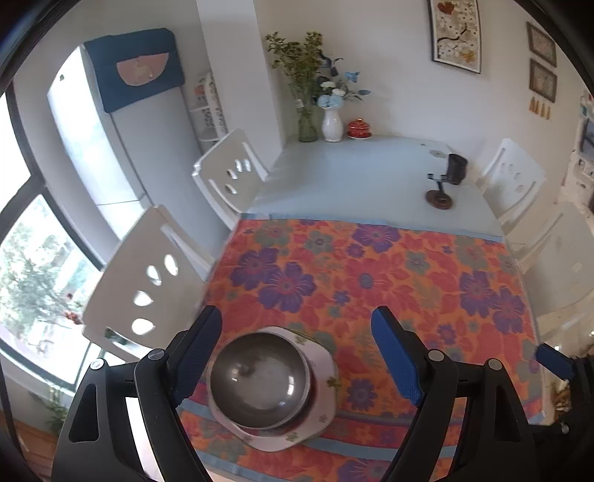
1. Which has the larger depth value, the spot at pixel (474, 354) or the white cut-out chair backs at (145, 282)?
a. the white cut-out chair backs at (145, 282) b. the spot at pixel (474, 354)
a
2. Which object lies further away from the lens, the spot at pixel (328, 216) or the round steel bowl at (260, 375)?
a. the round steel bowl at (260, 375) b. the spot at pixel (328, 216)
b
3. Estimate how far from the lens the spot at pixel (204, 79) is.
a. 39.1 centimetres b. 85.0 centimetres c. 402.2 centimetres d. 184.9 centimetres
b
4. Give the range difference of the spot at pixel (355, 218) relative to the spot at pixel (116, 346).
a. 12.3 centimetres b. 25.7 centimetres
b
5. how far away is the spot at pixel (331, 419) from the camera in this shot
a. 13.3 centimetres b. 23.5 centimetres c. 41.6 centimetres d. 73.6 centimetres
b
